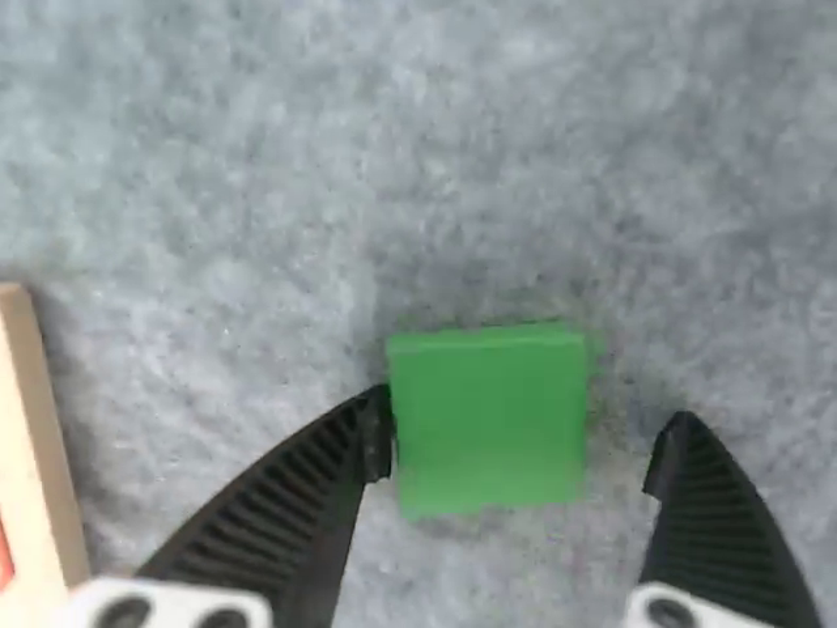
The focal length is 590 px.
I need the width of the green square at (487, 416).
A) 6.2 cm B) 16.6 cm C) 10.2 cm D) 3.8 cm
D
